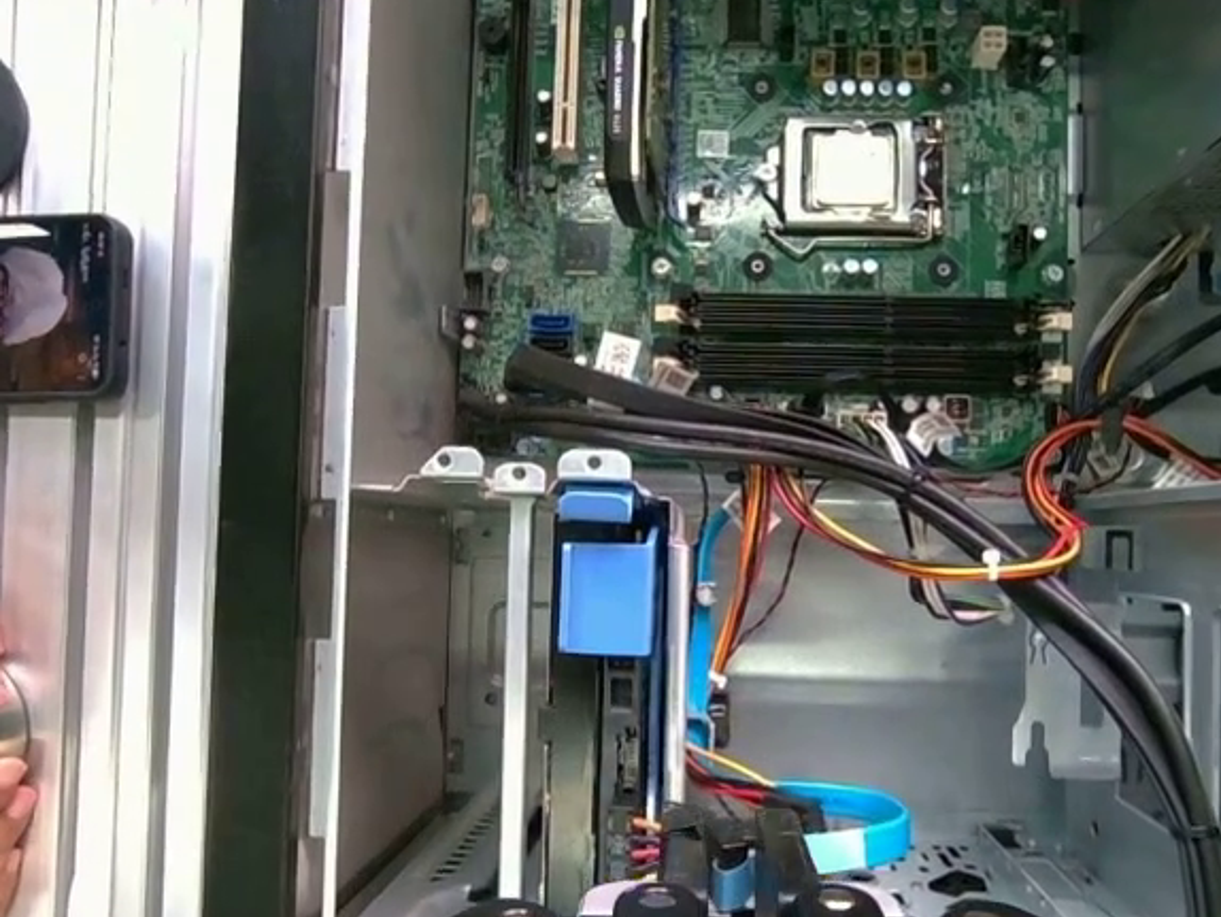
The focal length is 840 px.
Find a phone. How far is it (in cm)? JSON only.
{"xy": [62, 307], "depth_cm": 35.4}
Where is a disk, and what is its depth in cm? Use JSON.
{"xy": [615, 596], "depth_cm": 19.7}
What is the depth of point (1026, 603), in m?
0.26
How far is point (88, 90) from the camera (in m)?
0.37
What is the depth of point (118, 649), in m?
0.36
